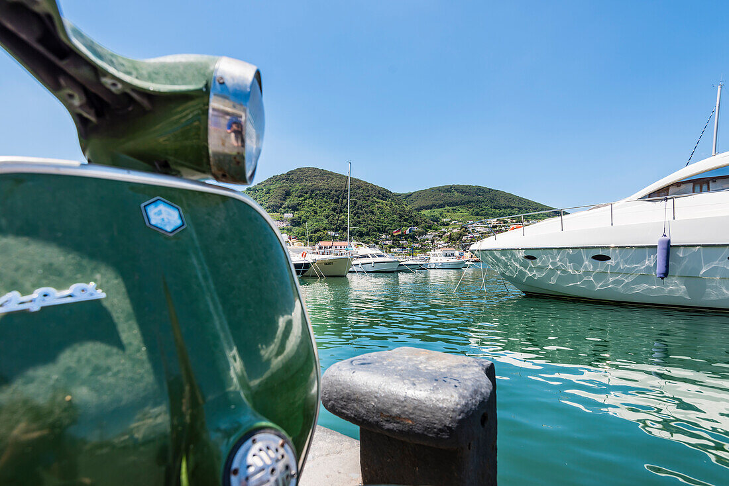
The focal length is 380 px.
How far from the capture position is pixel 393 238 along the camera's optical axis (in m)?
75.3

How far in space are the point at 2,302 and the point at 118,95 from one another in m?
0.47

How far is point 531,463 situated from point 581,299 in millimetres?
9513

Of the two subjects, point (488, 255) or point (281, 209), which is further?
point (281, 209)

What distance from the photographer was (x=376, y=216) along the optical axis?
7825 centimetres

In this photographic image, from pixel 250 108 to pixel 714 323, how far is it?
988 cm

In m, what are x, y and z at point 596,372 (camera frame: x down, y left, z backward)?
(1.52, -2.73, -4.41)

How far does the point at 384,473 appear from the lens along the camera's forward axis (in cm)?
149

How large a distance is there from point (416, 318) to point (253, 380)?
8.47 metres

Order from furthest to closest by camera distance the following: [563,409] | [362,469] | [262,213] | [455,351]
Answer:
[455,351] → [563,409] → [362,469] → [262,213]

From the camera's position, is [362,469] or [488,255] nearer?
[362,469]

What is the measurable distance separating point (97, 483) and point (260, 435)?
248 millimetres

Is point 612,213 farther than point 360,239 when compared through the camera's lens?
No

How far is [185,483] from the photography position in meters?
0.65

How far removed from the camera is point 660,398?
141 inches

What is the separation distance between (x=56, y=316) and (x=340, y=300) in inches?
521

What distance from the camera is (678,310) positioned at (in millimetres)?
8859

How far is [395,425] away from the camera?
1317 mm

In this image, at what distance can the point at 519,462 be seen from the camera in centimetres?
244

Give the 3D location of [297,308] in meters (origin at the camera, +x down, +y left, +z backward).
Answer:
(0.16, 0.16, -0.93)

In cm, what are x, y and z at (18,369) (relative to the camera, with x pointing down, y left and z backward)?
(18, 50, -55)

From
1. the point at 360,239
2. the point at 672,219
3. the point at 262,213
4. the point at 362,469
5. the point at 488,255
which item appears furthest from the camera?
the point at 360,239

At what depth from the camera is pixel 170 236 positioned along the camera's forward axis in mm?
754
